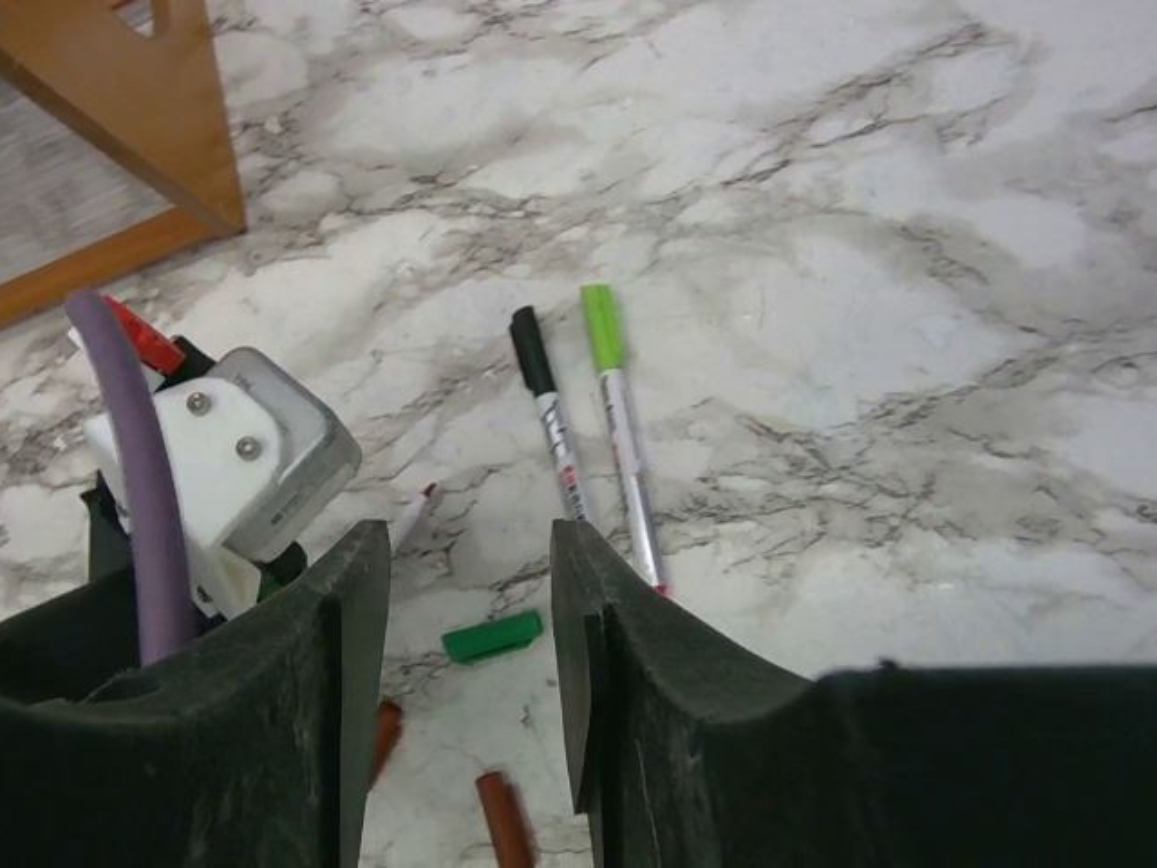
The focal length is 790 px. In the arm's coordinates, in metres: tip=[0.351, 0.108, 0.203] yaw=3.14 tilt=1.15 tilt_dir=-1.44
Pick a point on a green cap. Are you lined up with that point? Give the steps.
Green cap: at (595, 293)
Going straight down, the gripper lands at: (619, 592)
Gap right in the image ≈ -0.003 m
Gap up in the image ≈ 0.127 m
Image right, in the arm's axes = (cos(yaw), sin(yaw)) = (cos(3.14), sin(3.14)) = (-1.000, 0.002)
Image up, in the arm's axes = (-sin(yaw), cos(yaw)) = (-0.002, -1.000)
Move = gap right · image right + gap up · image up = -0.003 · (-1.000, 0.002) + 0.127 · (-0.002, -1.000) = (0.003, -0.127) m
Goal = tip + move = (0.351, 0.108) + (0.003, -0.127) = (0.354, -0.019) m
Length of the move = √(0.003² + (-0.127)²) = 0.127 m
Lined up (within 0.02 m)? 0.127 ≥ 0.02, so no
